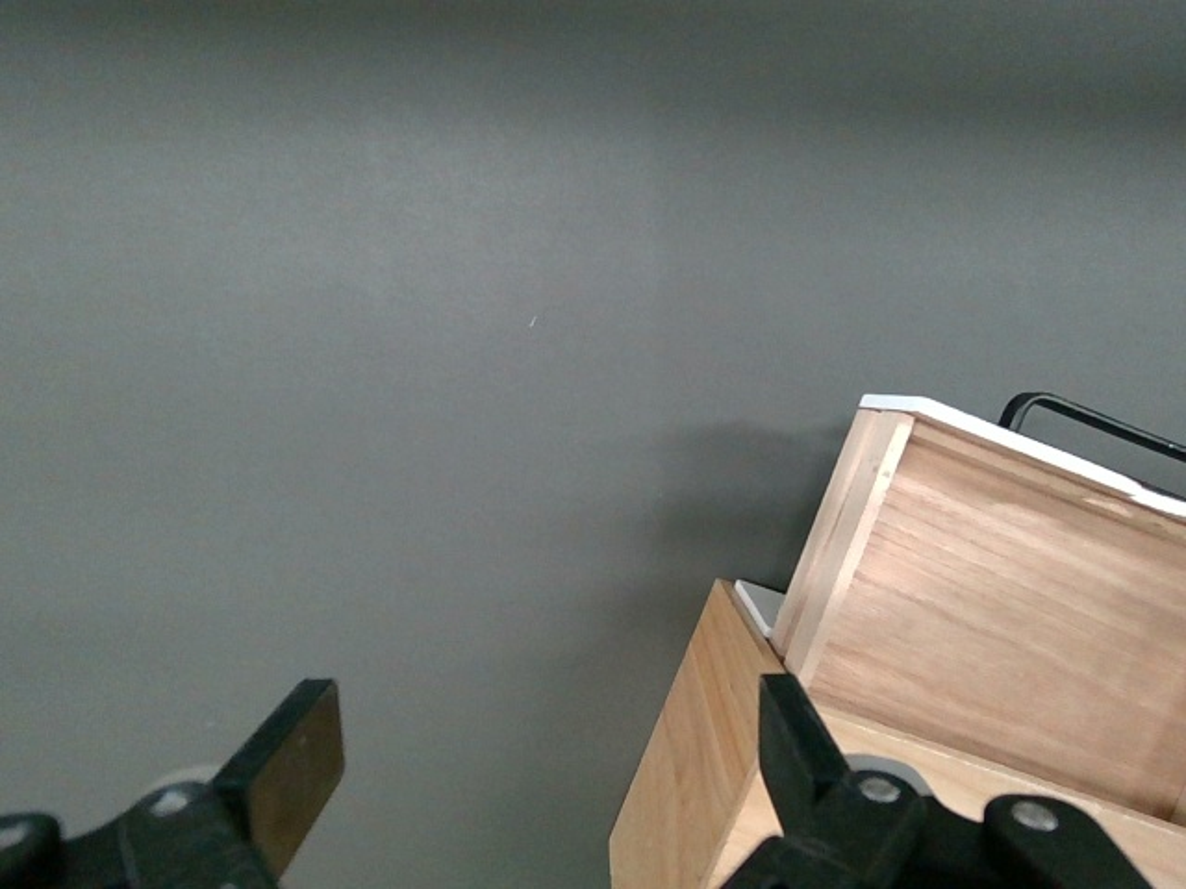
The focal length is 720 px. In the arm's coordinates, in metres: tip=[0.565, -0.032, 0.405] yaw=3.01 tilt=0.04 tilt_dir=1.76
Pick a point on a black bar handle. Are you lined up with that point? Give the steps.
Black bar handle: pixel (1020, 406)
Going straight down, the gripper lands at: (579, 465)
Offset right in the image ≈ 0.272 m
Offset up in the image ≈ 0.051 m
Image right, in the arm's axes = (cos(yaw), sin(yaw)) = (cos(3.01), sin(3.01)) = (-0.991, 0.131)
Image up, in the arm's axes = (-sin(yaw), cos(yaw)) = (-0.131, -0.991)
Move = offset right × image right + offset up × image up = 0.272 × (-0.991, 0.131) + 0.051 × (-0.131, -0.991) = (-0.276, -0.015) m
Target = tip + move = (0.565, -0.032) + (-0.276, -0.015) = (0.289, -0.047) m
Length of the move = √((-0.276)² + (-0.015)²) = 0.276 m
Lined up (within 0.02 m)? 0.276 ≥ 0.02, so no
